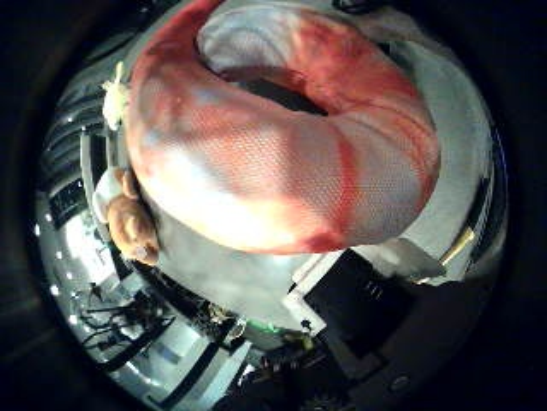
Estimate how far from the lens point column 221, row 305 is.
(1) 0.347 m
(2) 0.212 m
(2)
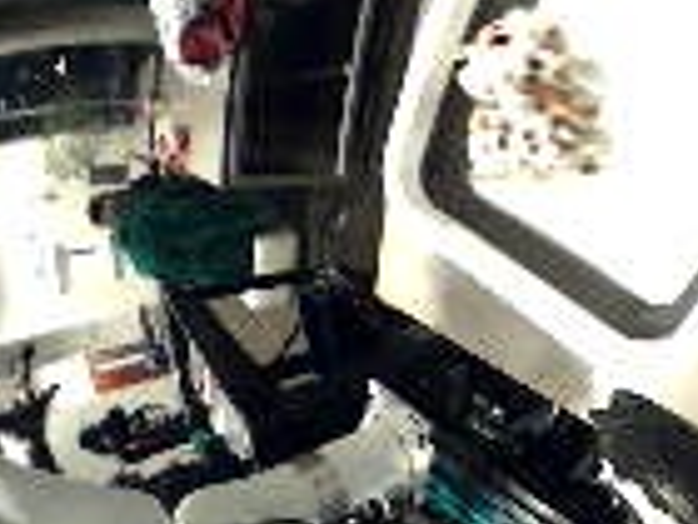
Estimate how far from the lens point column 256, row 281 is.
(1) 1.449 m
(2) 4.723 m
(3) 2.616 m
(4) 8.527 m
(1)
